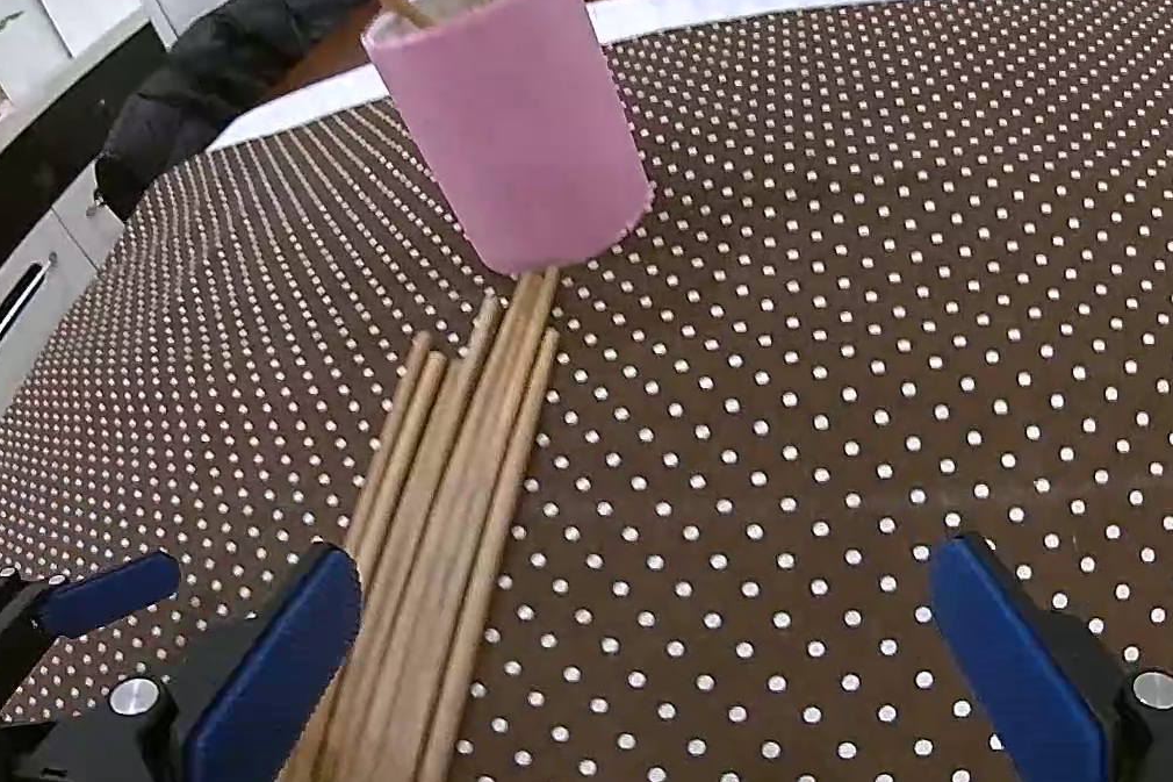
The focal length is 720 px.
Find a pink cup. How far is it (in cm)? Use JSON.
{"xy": [504, 93], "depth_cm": 22.6}
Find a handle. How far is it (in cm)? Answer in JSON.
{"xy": [40, 272], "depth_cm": 90.5}
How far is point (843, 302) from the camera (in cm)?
22.6
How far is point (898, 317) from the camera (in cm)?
21.5
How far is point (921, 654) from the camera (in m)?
0.145
